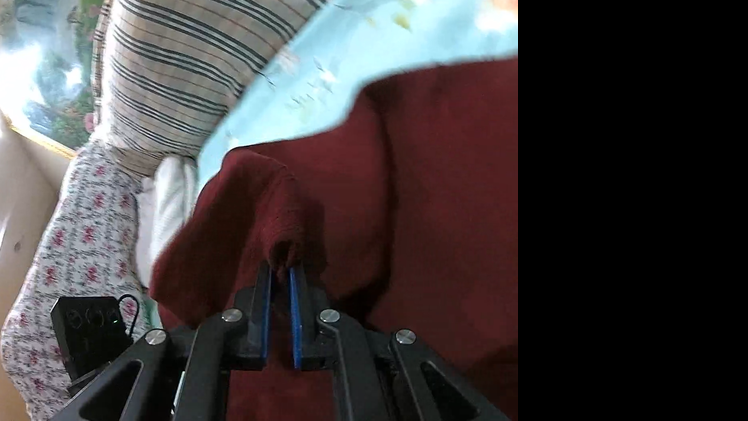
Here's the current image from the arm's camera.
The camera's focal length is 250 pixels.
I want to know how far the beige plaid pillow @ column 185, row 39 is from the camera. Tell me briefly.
That's 32.5 centimetres.
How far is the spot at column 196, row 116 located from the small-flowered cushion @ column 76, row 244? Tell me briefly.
The distance is about 50.3 centimetres.
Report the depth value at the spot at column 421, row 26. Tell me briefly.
13.8 centimetres.
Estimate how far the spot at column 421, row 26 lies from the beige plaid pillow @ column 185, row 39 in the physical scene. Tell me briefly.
That's roughly 34.6 centimetres.
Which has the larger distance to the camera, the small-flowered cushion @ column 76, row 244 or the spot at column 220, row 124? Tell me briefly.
The small-flowered cushion @ column 76, row 244 is the more distant one.
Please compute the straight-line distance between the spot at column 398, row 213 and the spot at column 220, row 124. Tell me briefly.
Approximately 43.4 centimetres.
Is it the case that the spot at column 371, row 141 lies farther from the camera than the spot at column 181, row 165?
No.
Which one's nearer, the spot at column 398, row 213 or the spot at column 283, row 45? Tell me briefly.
Pretty sure it's the spot at column 398, row 213.
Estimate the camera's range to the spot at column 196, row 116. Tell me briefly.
48.9 centimetres from the camera.
